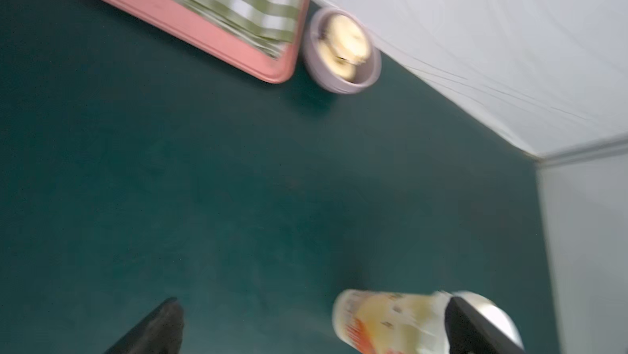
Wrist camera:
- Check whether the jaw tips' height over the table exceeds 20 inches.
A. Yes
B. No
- B
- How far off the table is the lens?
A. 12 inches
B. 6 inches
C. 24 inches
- A
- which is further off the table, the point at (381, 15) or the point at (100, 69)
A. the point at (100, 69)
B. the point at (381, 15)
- B
